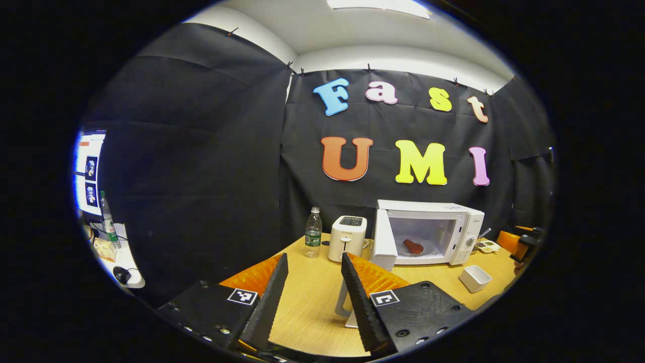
As the crow flies, the toaster at <347, 237> to the spot at pixel <350, 249> is 49 mm.
Looking at the spot at pixel <427, 170> and the spot at pixel <350, 249>, the one further back is the spot at pixel <427, 170>.
Of the toaster at <347, 237> and the spot at pixel <263, 105>, the more remote from the camera is the spot at pixel <263, 105>.
In terms of distance to the camera, between the spot at pixel <340, 225> and the spot at pixel <326, 147> the larger belongs to the spot at pixel <326, 147>.
The vector from the spot at pixel <427, 170> to the spot at pixel <263, 105> has a length of 1043 mm.
The real-world distance between the spot at pixel <326, 147> and the spot at pixel <340, 225> is approximately 576 mm.
Comparing the spot at pixel <313, 267> and the spot at pixel <420, 190>, the smaller distance from the camera belongs to the spot at pixel <313, 267>.
